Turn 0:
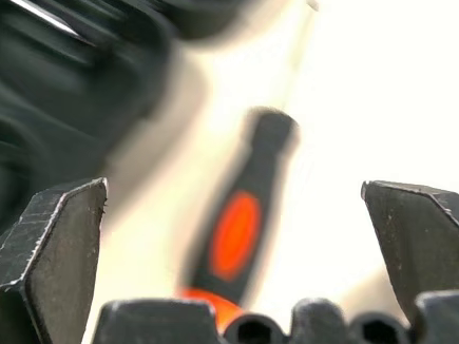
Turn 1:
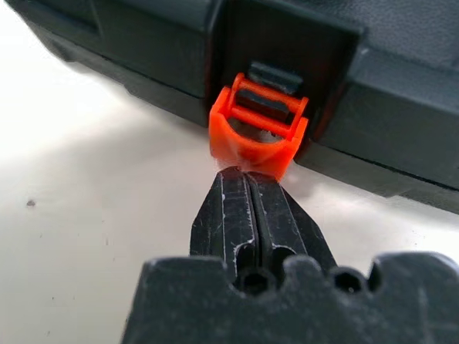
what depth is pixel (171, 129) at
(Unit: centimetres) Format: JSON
{"answer_cm": 12.2}
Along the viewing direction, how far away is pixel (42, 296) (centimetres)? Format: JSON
{"answer_cm": 10.0}
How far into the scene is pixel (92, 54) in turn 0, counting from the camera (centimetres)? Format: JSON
{"answer_cm": 18.0}
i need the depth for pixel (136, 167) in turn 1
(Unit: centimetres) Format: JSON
{"answer_cm": 11.7}
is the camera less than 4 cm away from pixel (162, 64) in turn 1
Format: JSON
{"answer": false}
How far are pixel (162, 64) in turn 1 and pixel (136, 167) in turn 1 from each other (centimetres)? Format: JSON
{"answer_cm": 4.4}
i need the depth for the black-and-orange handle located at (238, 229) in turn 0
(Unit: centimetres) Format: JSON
{"answer_cm": 15.0}
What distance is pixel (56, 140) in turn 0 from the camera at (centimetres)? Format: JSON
{"answer_cm": 15.3}
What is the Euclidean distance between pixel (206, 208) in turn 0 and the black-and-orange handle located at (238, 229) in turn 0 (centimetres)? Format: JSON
{"answer_cm": 1.7}
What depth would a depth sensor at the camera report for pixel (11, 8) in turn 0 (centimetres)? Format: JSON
{"answer_cm": 18.8}
